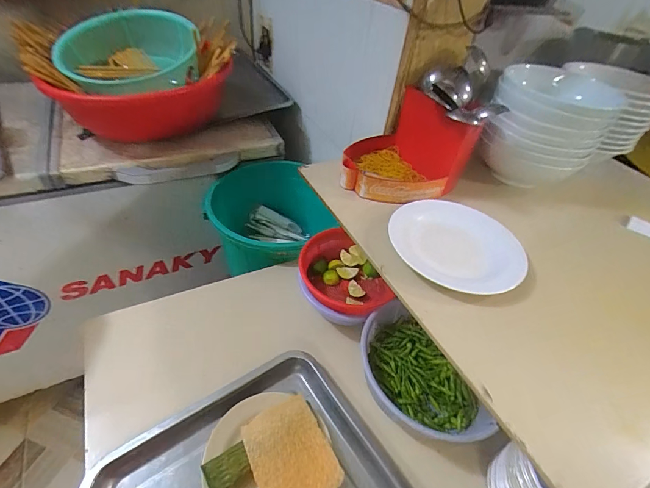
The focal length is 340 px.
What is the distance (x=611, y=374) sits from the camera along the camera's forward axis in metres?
0.396

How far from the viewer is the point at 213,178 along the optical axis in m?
0.881

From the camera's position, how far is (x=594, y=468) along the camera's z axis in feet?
1.026

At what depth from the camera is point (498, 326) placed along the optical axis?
0.413m

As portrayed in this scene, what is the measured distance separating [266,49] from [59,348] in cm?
122.8

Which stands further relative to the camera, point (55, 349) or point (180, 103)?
point (55, 349)

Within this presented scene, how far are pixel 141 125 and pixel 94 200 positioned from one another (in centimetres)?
21.2

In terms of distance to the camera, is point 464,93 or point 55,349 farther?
point 55,349

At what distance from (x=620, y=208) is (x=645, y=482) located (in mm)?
545

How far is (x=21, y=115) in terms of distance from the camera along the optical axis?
87.6cm

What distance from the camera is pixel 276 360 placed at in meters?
0.574

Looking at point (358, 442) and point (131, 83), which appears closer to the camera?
point (358, 442)

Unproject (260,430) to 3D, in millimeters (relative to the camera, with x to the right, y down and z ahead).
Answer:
(-90, 259, 474)

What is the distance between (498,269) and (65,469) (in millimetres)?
1350

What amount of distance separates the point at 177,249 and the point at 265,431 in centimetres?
71.7

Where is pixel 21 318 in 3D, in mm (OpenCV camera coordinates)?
(-827, 204, 930)

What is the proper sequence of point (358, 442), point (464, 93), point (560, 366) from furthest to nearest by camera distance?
point (464, 93), point (358, 442), point (560, 366)

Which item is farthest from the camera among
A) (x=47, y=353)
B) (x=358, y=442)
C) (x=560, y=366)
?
(x=47, y=353)

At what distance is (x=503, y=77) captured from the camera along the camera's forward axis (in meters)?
0.595

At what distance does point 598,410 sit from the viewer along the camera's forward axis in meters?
0.356

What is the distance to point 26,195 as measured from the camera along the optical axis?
0.729 meters

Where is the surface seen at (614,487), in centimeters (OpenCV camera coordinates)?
(25.6, 21.5, 30.1)

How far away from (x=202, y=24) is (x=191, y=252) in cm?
97.8
